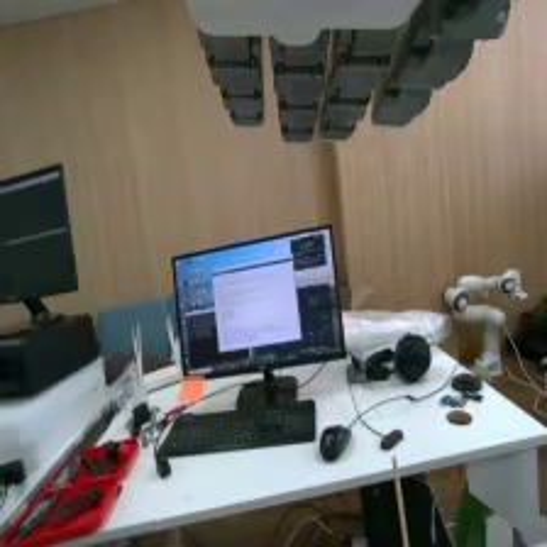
camera to pixel x=118, y=211 distance pls
I need it in feet. Round it.
9
At what distance from the camera does pixel x=64, y=113 appear? I need it in feet. Round it.
9
Depth estimate for pixel x=426, y=125, please. I need it in feet. Round it.
8
